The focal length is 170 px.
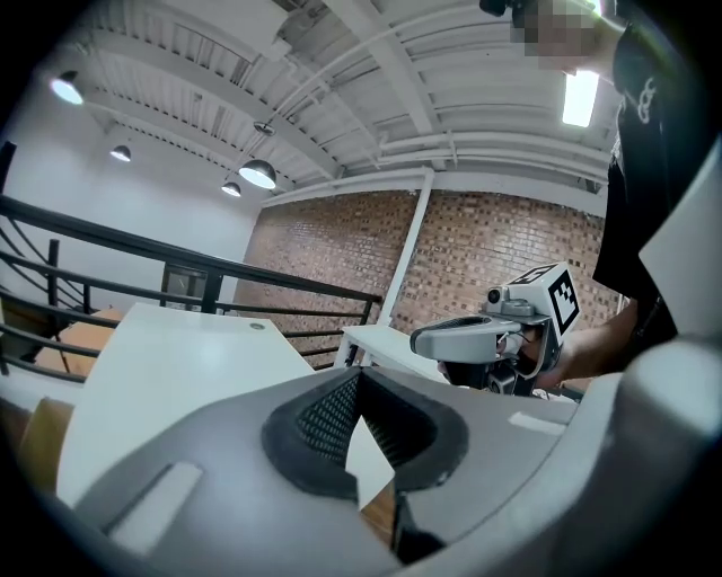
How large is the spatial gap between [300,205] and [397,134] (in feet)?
8.63

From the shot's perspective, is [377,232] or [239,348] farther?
[377,232]

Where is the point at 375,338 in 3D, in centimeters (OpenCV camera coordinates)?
(9.5, 35.6, 112.1)

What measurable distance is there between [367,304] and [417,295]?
556mm

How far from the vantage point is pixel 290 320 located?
9.891 feet

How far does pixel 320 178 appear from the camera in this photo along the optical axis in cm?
336.3

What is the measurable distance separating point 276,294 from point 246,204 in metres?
3.31

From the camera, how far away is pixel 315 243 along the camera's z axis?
9.689 feet

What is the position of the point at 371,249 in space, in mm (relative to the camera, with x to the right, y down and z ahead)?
(141, -490, 2222)

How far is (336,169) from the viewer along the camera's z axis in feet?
9.19

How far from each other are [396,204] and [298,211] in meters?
2.50

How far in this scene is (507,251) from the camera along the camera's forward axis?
4.259 feet

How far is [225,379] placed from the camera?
0.33 metres

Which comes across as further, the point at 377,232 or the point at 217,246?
the point at 217,246

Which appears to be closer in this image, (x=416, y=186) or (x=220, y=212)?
(x=416, y=186)

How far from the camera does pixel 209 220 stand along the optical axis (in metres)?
3.66

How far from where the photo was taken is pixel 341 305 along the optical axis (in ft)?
7.76
